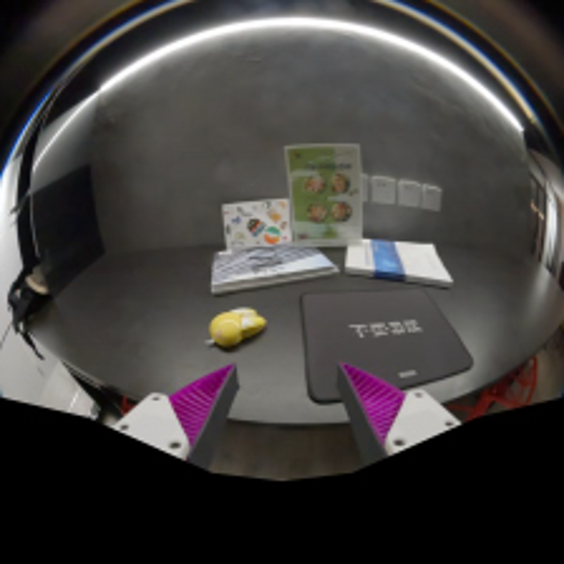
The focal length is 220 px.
Which is the more distant of the leaflet at (263,230) and the blue-edged booklet at (396,260)? Return JSON.
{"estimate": "leaflet"}
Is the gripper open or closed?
The gripper is open, with a wide gap between its two fingers.
Depth reading at point (197,278)? I need it in centimetres. Return JSON.
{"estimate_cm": 54.5}
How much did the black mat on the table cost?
I can't tell its price from the photo.
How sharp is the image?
Somewhat blurry and low-resolution.
